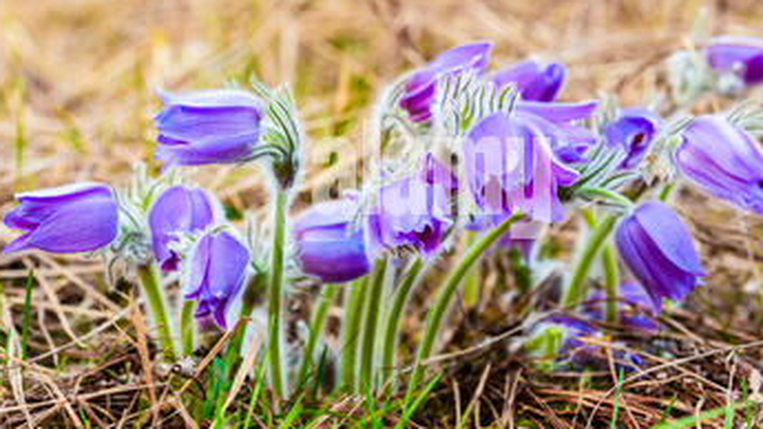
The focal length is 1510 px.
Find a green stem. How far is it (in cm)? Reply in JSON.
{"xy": [277, 290], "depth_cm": 50.9}
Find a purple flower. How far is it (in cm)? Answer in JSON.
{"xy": [65, 220], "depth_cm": 49.0}
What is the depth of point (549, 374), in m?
0.559
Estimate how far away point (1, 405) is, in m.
0.516
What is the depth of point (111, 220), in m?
0.496
